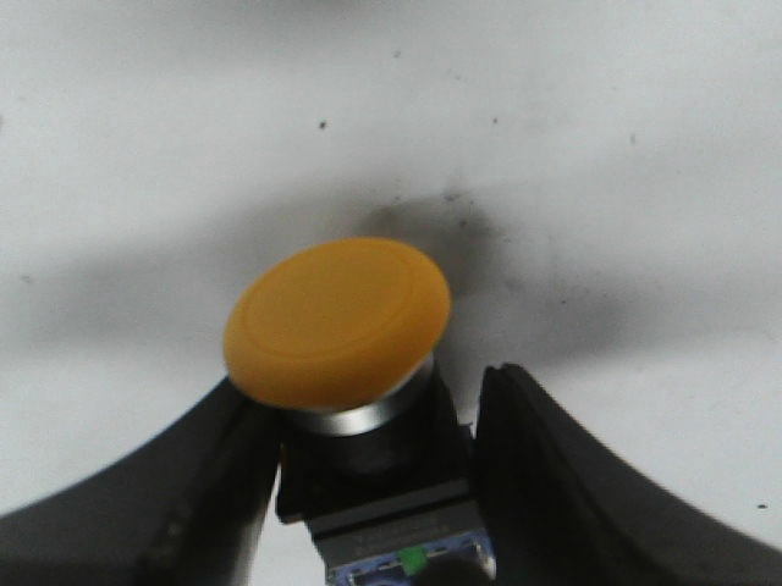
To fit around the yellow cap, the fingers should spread 0.038 m.
